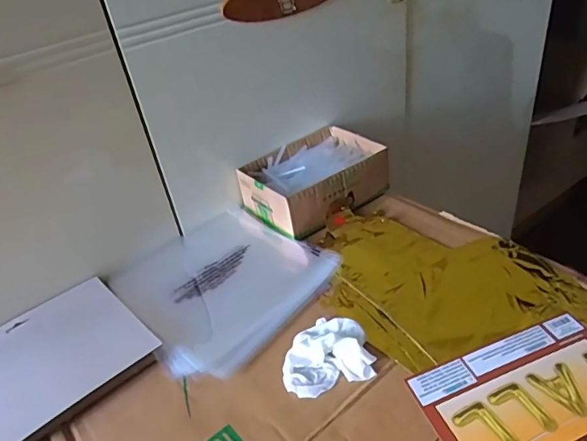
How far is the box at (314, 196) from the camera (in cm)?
69.4
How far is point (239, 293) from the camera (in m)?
0.58
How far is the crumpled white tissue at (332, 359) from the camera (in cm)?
47.3
